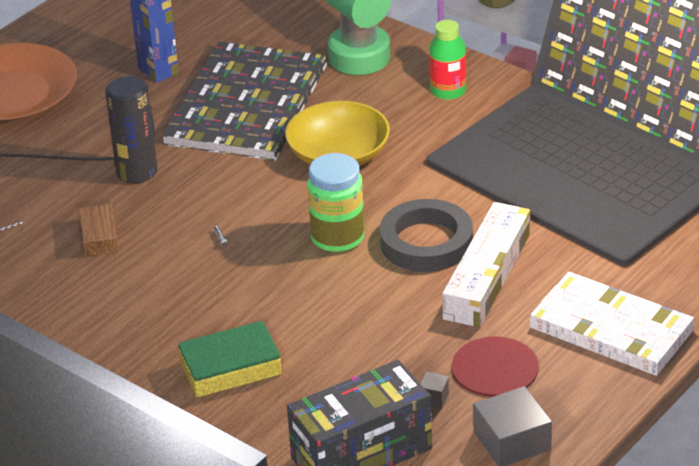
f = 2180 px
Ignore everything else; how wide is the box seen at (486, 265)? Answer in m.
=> 0.06 m
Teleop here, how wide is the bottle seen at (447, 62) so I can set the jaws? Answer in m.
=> 0.05 m
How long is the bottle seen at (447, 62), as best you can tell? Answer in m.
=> 0.11 m
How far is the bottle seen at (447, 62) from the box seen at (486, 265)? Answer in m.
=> 0.40 m
